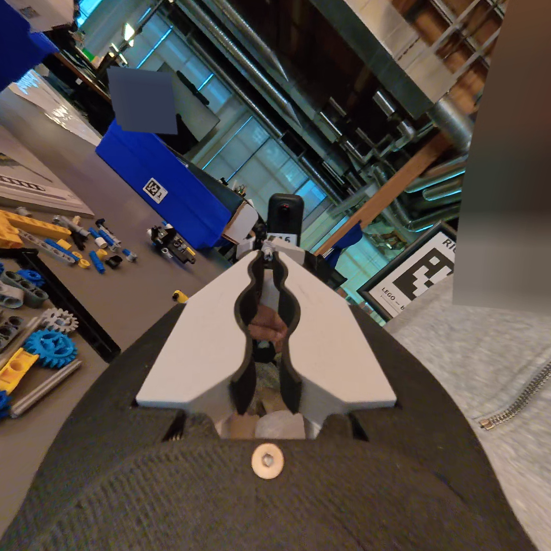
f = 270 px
Query: Between point (405, 506) and point (238, 364), which is nearer the lens?
Result: point (405, 506)
Query: How much distance separates the camera from point (308, 337) in inches?
Result: about 3.2 inches
Query: How far into the scene is point (240, 29), counting from the camera in inches?
Result: about 167.8 inches
